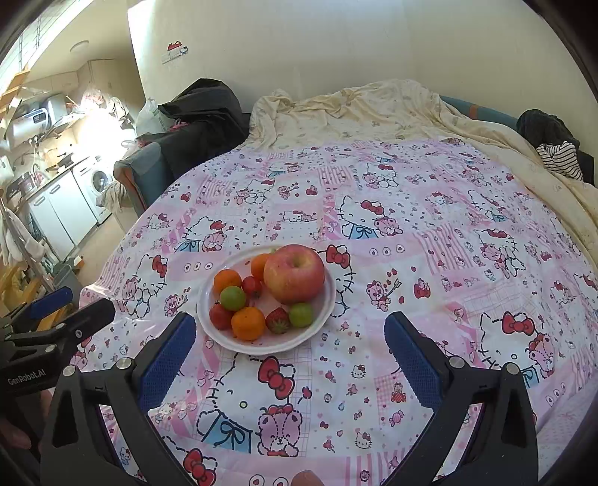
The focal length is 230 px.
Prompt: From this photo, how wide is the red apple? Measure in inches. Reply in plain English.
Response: Something like 3.1 in.

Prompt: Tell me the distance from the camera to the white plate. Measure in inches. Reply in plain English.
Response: Estimated at 10.6 in.

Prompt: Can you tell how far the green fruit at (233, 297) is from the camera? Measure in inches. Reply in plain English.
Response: That's 11.2 in.

